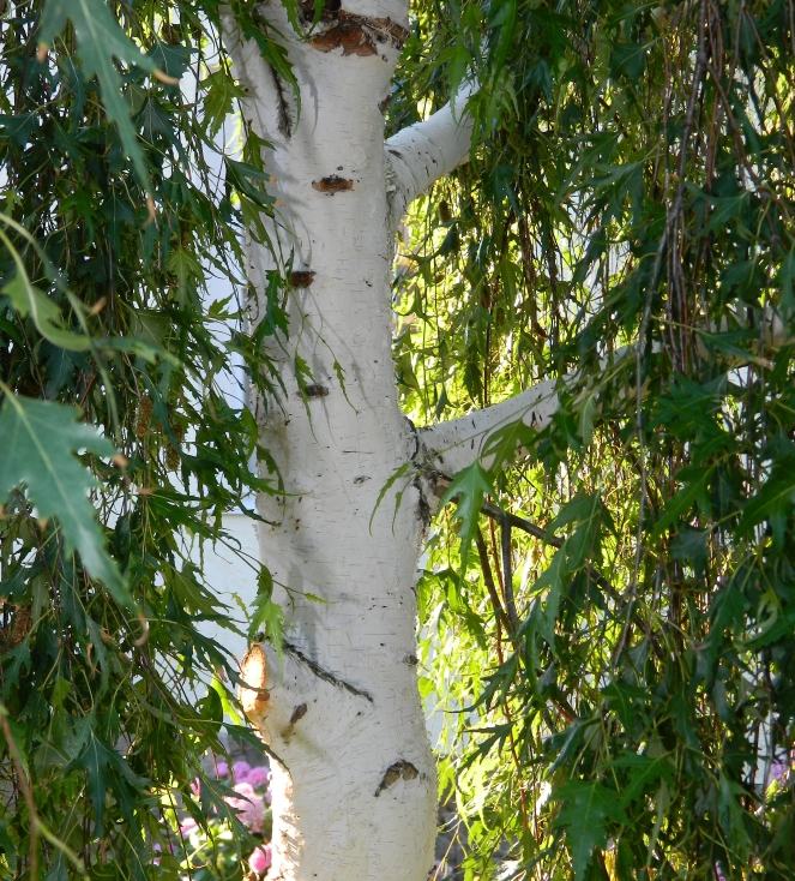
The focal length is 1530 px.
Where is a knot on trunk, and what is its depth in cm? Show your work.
Pixel: (354, 31)
Edge pixels: (305, 17), (405, 40)
Size in pixels = √((405 − 305)² + (40 − 17)²) = 103 px
Real size ≈ 9.0 cm
Distance = focal length × real size ÷ size in pixels = 1530 × 9.0 ÷ 103 = 133.7 cm
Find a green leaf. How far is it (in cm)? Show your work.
Pixel: (468, 505)
Edge pixels: (461, 581), (473, 462)
Size in pixels = √((473 − 461)² + (581 − 462)²) = 120 px
Real size ≈ 8.6 cm
Distance = focal length × real size ÷ size in pixels = 1530 × 8.6 ÷ 120 = 109.7 cm
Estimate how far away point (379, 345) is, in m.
1.392
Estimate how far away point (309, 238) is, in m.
1.355
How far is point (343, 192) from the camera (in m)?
1.360
